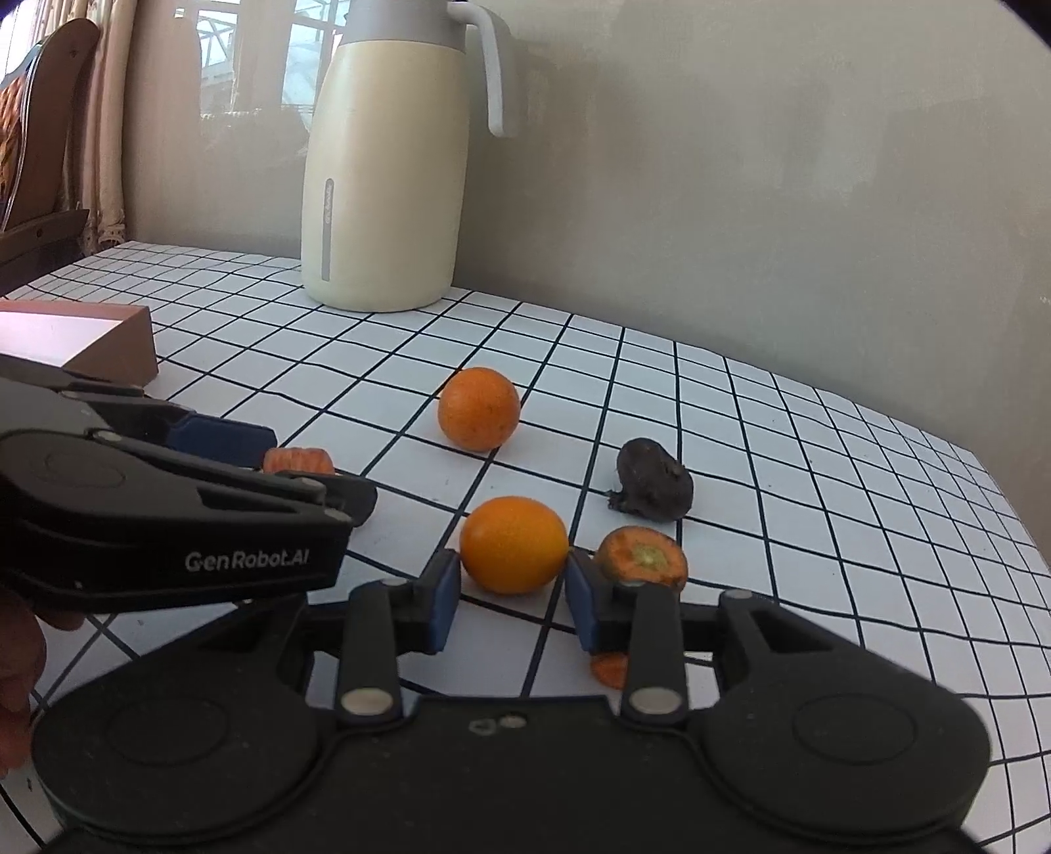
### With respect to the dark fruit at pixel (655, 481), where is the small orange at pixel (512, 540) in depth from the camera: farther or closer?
Closer.

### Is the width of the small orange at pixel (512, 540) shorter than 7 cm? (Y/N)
Y.

